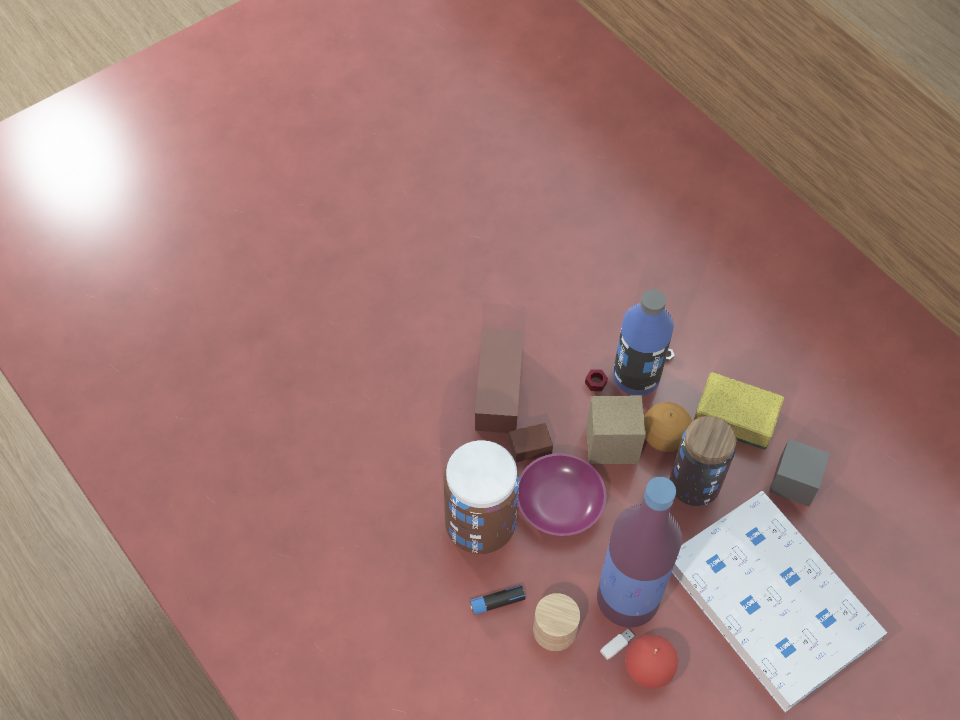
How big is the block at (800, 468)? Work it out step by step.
Actual size ≈ 7.0 cm
Edge pixels: (790, 499), (809, 446)
Size in pixels = √((809 − 790)² + (499 − 446)²) = 56 px
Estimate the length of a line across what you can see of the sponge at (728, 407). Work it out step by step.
Actual size ≈ 9.8 cm
Edge pixels: (701, 398), (775, 423)
Size in pixels = √((775 − 701)² + (423 − 398)²) = 78 px
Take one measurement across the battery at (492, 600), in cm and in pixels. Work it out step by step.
Actual size ≈ 6.5 cm
Edge pixels: (471, 607), (523, 592)
Size in pixels = √((523 − 471)² + (607 − 592)²) = 54 px
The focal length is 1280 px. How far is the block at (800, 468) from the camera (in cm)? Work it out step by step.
Depth = focal length × actual size / size in pixels = 1280 × 7.0 / 56 = 160.0 cm
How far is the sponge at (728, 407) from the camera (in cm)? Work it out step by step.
Depth = focal length × actual size / size in pixels = 1280 × 9.8 / 78 = 160.8 cm
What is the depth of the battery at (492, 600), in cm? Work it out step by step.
Depth = focal length × actual size / size in pixels = 1280 × 6.5 / 54 = 154.1 cm
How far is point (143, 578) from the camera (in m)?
1.548
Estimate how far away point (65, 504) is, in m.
2.368
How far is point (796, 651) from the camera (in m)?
1.480
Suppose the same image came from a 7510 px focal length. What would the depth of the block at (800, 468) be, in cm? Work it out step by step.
Depth = focal length × actual size / size in pixels = 7510 × 7.0 / 56 = 938.8 cm
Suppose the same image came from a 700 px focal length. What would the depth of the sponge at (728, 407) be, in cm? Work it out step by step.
Depth = focal length × actual size / size in pixels = 700 × 9.8 / 78 = 87.9 cm
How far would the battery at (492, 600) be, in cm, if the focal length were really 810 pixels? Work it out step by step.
Depth = focal length × actual size / size in pixels = 810 × 6.5 / 54 = 97.5 cm
